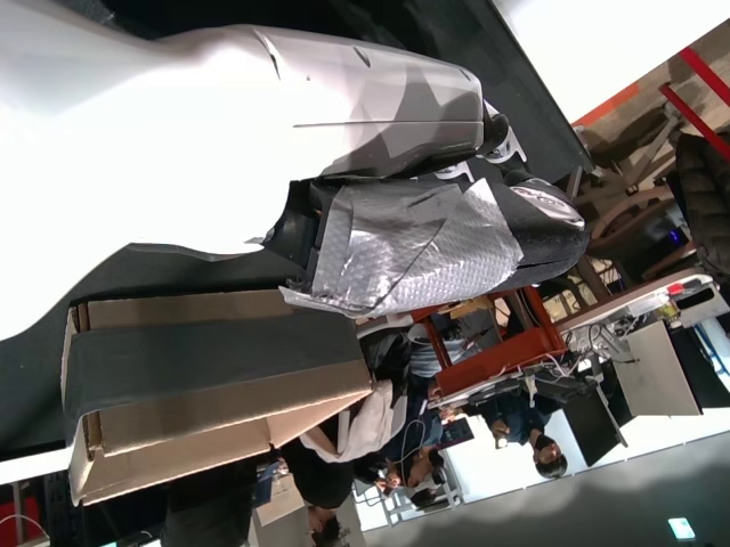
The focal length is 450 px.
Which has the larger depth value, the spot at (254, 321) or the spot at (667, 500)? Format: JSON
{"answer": "spot at (667, 500)"}
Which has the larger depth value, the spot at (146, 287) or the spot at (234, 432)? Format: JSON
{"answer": "spot at (234, 432)"}
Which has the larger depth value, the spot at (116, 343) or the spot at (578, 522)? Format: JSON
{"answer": "spot at (578, 522)"}
